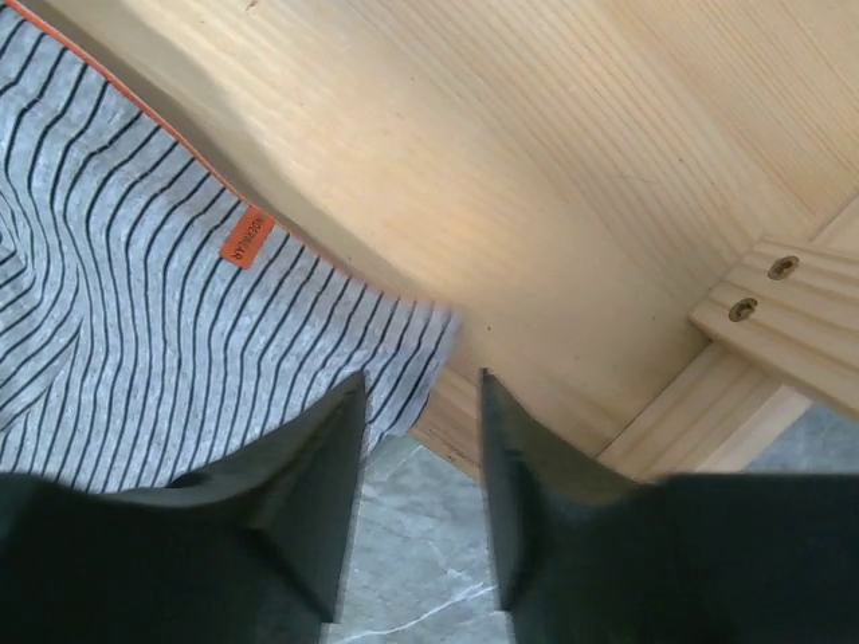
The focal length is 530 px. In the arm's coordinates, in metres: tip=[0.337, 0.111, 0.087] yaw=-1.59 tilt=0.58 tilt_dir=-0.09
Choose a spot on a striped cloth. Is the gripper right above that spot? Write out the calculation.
Striped cloth: pixel (153, 356)
Where the gripper would land: (420, 316)
Error right in the picture ≈ -0.113 m
Error up in the picture ≈ -0.018 m
Picture right, in the arm's axes = (cos(yaw), sin(yaw)) = (cos(-1.59), sin(-1.59)) = (-0.019, -1.000)
Picture up, in the arm's axes = (-sin(yaw), cos(yaw)) = (1.000, -0.019)
Move = error right × picture right + error up × picture up = -0.113 × (-0.019, -1.000) + (-0.018) × (1.000, -0.019) = (-0.016, 0.113) m
Goal = tip + move = (0.337, 0.111) + (-0.016, 0.113) = (0.321, 0.224) m
Length of the move = √((-0.016)² + 0.113²) = 0.114 m
Lined up (within 0.02 m)? 0.114 ≥ 0.02, so no
